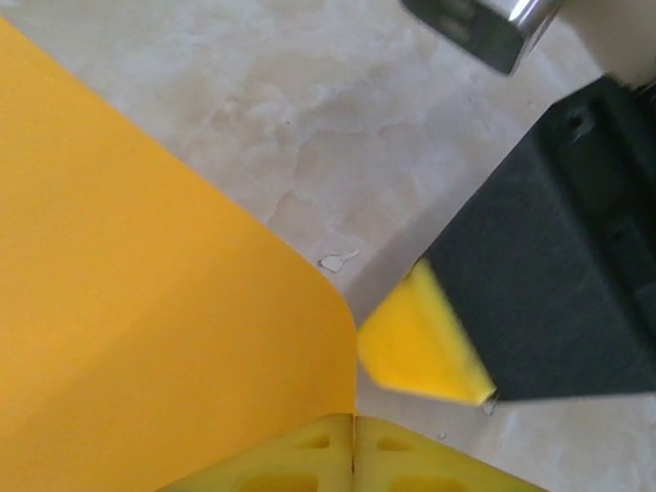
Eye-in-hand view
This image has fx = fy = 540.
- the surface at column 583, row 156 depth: 4in
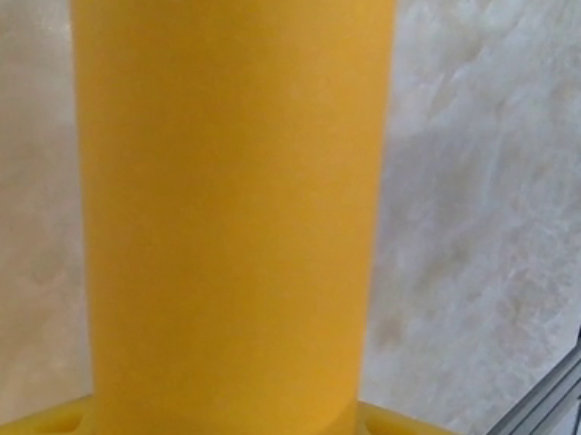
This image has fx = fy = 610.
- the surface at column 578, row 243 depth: 21in
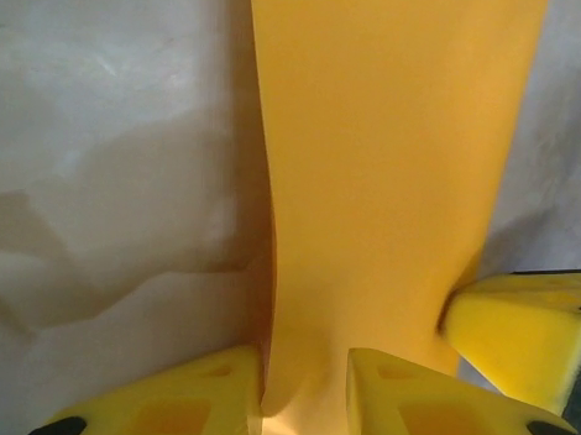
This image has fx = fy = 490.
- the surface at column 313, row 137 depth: 3in
